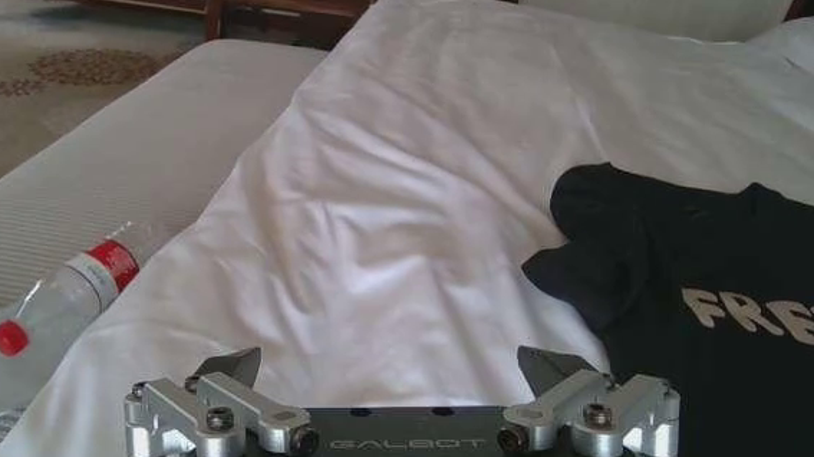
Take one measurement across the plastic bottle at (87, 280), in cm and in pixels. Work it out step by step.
Physical size ~ 20.1 cm
Edge pixels: (13, 357), (141, 224)
Apparent size = sqrt((141 - 13)**2 + (357 - 224)**2) = 185 px
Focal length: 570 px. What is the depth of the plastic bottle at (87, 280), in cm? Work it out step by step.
Distance from the camera = focal length * physical size / apparent size = 570 * 20.1 / 185 = 61.9 cm
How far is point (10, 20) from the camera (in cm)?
311.3
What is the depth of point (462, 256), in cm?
46.8
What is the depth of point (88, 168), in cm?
91.1
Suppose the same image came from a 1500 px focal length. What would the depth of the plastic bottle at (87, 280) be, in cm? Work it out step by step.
Distance from the camera = focal length * physical size / apparent size = 1500 * 20.1 / 185 = 163.0 cm
